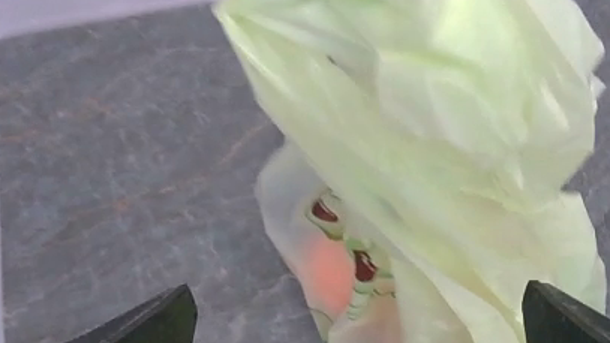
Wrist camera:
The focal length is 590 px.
If an object sitting exactly at the photo's centre swapped places with the plastic bag at [420, 66], which way would the plastic bag at [420, 66] move, right or left?
=> left
Suppose a fan blew on the plastic bag at [420, 66] from the side that faces away from the centre of the picture. Which way would it get pushed, left or right?
=> left
